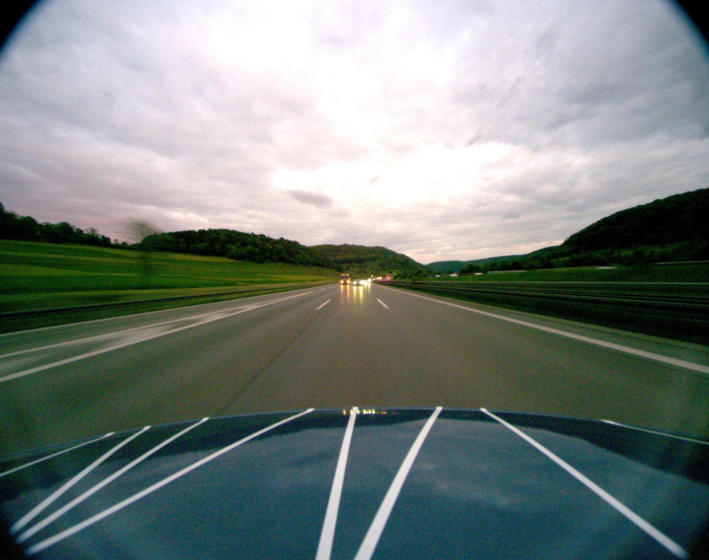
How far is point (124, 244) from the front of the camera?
101 feet

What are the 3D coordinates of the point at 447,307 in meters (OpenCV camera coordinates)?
(5.01, 1.34, 13.68)

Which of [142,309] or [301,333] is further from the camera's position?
[142,309]

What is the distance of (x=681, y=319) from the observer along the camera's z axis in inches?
205

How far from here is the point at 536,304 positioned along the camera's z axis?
937cm

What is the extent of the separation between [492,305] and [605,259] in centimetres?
9656

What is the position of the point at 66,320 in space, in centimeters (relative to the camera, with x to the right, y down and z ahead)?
(-1575, 203, 1353)

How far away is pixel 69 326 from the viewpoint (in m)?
11.2

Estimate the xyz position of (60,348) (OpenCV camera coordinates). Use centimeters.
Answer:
(-815, 182, 688)

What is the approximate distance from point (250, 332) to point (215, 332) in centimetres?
129

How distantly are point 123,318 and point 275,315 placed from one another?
868 cm

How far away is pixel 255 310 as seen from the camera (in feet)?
46.0

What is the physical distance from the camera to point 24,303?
530 inches

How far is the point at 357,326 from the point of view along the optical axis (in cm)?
870

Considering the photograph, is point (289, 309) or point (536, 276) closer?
point (289, 309)

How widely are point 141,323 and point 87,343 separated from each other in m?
4.17

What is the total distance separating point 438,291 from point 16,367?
22229 millimetres

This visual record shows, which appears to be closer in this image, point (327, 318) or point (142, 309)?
point (327, 318)

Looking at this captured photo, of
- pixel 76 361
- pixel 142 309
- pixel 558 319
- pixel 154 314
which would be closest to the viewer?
pixel 76 361

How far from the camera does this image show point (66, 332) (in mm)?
9513

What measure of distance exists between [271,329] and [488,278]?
179 feet

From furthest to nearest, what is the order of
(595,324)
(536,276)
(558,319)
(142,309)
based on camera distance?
1. (536,276)
2. (142,309)
3. (558,319)
4. (595,324)

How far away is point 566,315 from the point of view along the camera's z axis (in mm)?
8824
